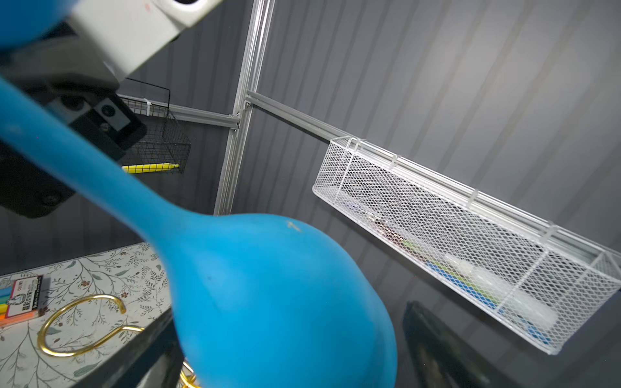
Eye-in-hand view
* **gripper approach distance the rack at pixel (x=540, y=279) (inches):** 4.5
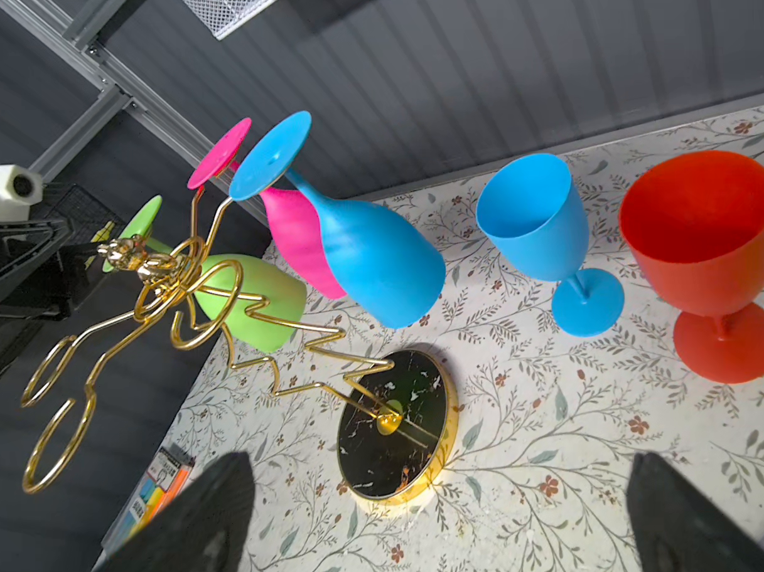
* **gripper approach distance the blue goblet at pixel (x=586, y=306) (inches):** 11.6
